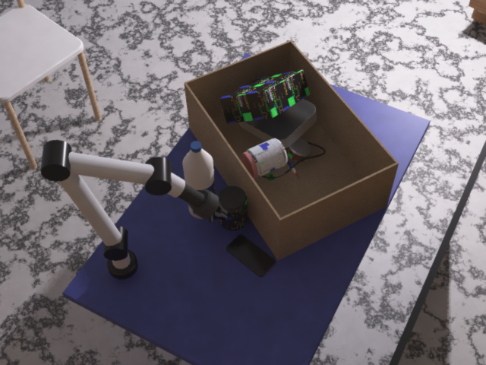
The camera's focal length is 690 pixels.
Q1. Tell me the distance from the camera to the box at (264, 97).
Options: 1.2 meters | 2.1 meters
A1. 2.1 meters

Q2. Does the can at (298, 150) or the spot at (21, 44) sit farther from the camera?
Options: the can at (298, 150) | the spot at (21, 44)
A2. the spot at (21, 44)

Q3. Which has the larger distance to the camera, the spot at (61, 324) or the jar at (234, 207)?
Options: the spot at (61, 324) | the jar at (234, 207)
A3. the spot at (61, 324)

